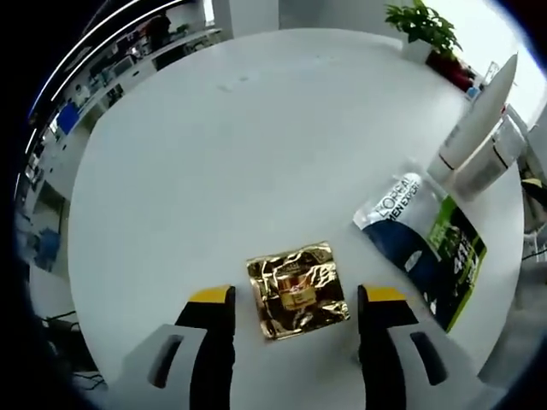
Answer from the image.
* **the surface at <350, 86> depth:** 24.1 centimeters
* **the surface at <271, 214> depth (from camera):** 14.7 centimeters
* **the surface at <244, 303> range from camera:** 11.8 centimeters
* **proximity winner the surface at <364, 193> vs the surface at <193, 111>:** the surface at <364, 193>
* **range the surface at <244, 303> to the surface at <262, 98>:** 25.0 centimeters
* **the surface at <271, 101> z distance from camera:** 21.6 centimeters
